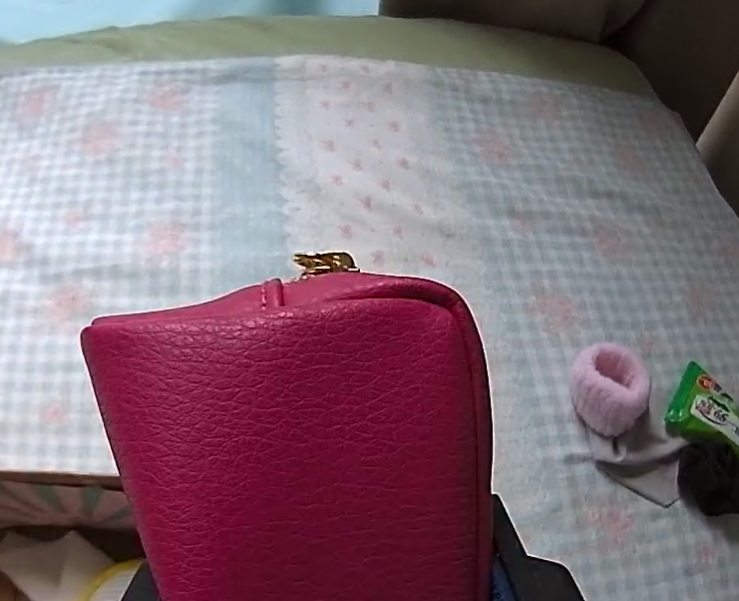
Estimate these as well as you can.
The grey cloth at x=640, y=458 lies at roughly 456 mm from the camera.
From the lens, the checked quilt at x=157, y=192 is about 569 mm away.
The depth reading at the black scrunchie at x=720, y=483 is 423 mm.
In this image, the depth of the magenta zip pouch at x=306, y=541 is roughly 78 mm.
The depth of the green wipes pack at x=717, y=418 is 463 mm.
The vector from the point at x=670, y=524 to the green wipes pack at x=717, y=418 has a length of 100 mm.
